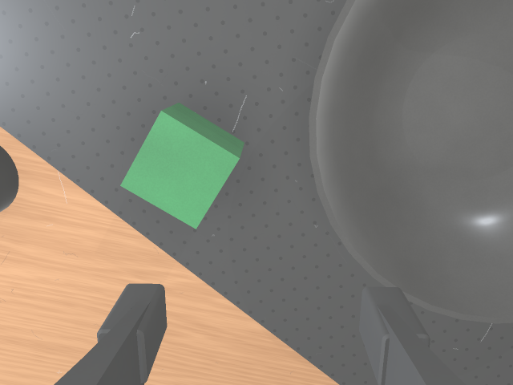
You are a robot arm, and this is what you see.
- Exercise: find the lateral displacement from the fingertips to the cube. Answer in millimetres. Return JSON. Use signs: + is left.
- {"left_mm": 39}
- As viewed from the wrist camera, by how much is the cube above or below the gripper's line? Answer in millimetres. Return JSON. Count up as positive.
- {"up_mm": 6}
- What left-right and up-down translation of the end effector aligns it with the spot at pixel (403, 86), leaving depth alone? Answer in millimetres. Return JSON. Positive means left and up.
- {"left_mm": -74, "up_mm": 40}
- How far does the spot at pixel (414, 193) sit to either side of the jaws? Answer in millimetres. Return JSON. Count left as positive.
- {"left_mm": -84}
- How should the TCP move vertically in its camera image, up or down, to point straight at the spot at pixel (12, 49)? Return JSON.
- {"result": "up"}
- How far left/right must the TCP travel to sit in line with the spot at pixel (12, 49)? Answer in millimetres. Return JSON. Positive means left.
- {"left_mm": 136}
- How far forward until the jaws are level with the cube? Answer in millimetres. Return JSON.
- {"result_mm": 118}
